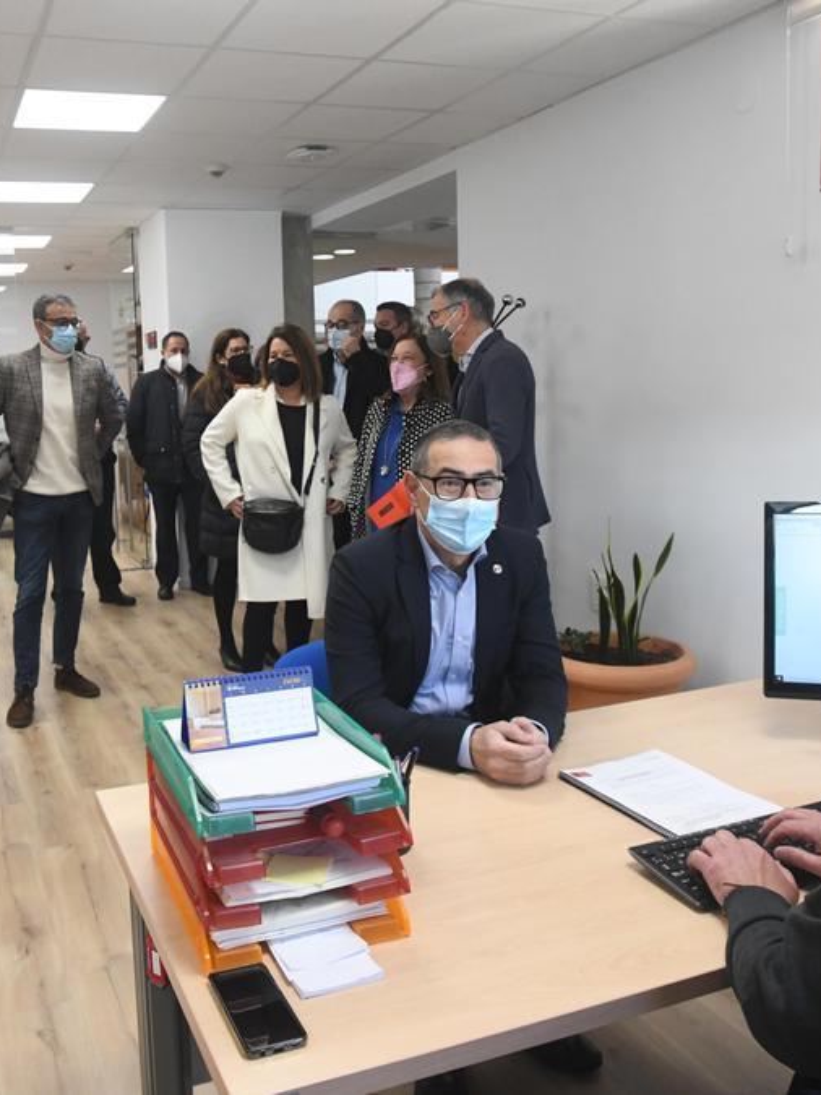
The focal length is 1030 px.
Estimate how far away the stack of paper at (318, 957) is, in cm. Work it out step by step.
Edge pixels: (279, 972), (371, 949)
Physical span ≈ 11.2 cm
Apparent span = sqrt((371 - 279)^2 + (972 - 949)^2) = 95 px
Distance = focal length * physical span / apparent span = 1030 * 11.2 / 95 = 121.4 cm
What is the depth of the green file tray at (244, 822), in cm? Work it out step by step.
Edge pixels: (162, 777), (377, 739)
Physical span ≈ 27.7 cm
Apparent span = sqrt((377 - 162)^2 + (777 - 739)^2) = 218 px
Distance = focal length * physical span / apparent span = 1030 * 27.7 / 218 = 130.9 cm
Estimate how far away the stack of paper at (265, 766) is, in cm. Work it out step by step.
Edge pixels: (188, 769), (386, 766)
Physical span ≈ 24.8 cm
Apparent span = sqrt((386 - 188)^2 + (769 - 766)^2) = 198 px
Distance = focal length * physical span / apparent span = 1030 * 24.8 / 198 = 129.0 cm
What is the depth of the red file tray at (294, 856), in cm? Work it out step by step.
Edge pixels: (158, 856), (411, 890)
Physical span ≈ 31.7 cm
Apparent span = sqrt((411 - 158)^2 + (890 - 856)^2) = 255 px
Distance = focal length * physical span / apparent span = 1030 * 31.7 / 255 = 128.0 cm
